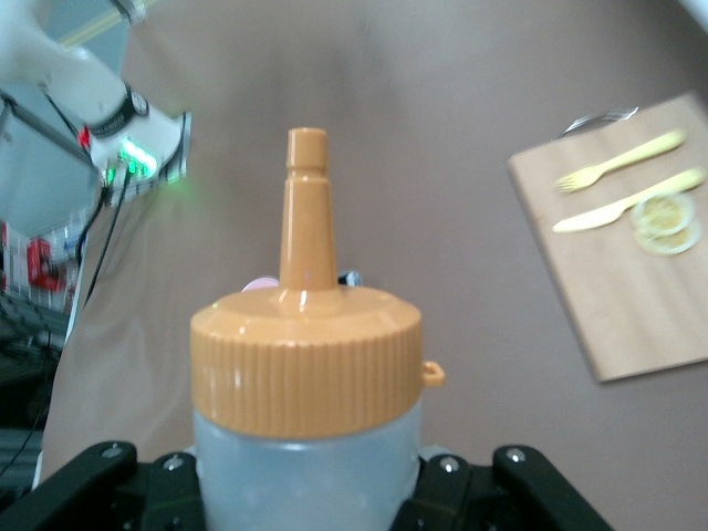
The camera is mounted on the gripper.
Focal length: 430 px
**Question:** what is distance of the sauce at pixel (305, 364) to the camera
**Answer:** Approximately 7.7 cm.

